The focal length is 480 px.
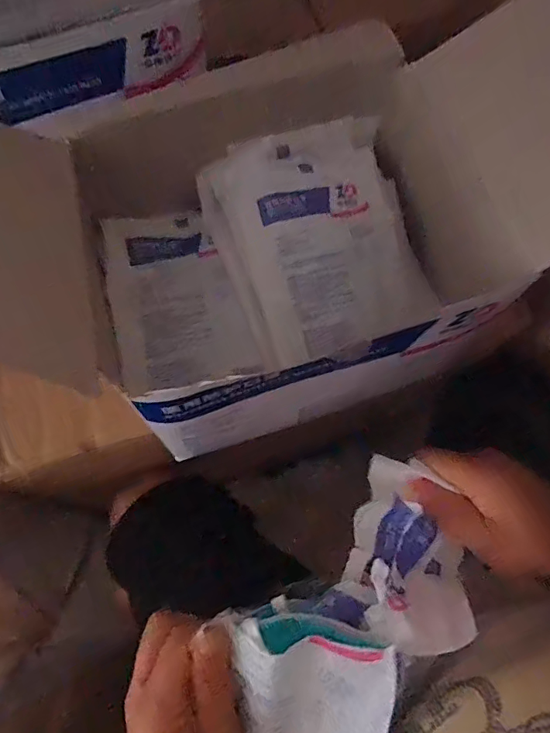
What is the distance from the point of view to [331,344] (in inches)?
14.23

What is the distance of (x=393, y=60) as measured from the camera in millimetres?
365

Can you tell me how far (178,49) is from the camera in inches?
15.62

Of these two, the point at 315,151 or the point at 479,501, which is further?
the point at 315,151

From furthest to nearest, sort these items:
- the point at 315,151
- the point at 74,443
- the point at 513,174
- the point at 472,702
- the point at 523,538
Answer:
the point at 74,443, the point at 315,151, the point at 513,174, the point at 523,538, the point at 472,702

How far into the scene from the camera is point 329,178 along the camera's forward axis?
38.5 cm

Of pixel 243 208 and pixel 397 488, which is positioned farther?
pixel 243 208

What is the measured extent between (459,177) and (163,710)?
40.5 centimetres

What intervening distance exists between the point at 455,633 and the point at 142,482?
37.1cm

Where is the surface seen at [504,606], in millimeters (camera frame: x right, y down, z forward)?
(135, 140, 281)

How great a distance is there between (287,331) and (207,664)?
215 mm

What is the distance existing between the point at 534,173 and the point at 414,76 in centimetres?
11.6

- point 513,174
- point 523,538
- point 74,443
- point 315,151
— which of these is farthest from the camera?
point 74,443

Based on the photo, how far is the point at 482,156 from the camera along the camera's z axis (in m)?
0.359

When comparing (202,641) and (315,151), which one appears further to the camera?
(315,151)

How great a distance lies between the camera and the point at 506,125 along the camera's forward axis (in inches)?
13.42

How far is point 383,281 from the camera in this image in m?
0.383

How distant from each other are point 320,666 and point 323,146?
14.41 inches

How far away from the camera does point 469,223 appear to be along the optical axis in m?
0.387

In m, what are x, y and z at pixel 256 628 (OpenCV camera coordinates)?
(-0.010, 0.139, 0.255)

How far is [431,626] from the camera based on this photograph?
24.7 cm

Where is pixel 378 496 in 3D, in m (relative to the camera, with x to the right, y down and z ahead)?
(0.062, 0.078, 0.287)

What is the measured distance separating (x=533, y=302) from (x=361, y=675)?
490mm
